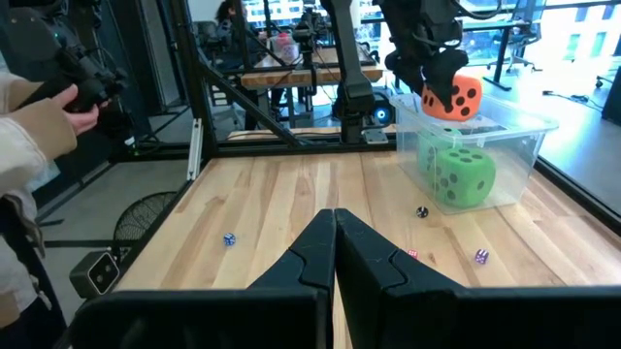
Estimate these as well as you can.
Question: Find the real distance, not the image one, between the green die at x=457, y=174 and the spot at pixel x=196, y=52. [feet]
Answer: 1.9 feet

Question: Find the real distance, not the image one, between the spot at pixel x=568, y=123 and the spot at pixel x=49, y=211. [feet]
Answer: 14.2 feet

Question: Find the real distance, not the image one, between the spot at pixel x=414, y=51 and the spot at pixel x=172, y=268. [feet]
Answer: 1.7 feet

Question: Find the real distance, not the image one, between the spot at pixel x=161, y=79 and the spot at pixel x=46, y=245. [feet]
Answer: 7.9 feet

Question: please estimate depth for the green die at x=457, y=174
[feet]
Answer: 1.6 feet

